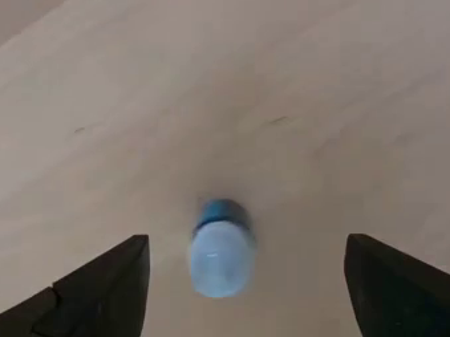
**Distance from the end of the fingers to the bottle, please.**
0.015 m

